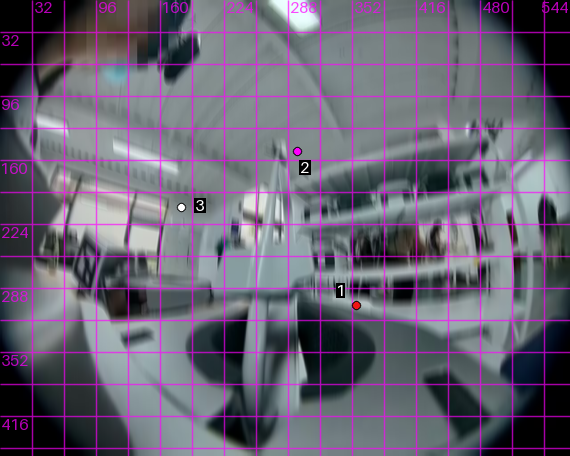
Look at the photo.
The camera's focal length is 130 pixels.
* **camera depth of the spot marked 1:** 0.40 m.
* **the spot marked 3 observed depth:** 2.94 m.
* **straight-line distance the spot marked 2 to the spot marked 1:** 2.22 m.
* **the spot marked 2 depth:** 2.02 m.
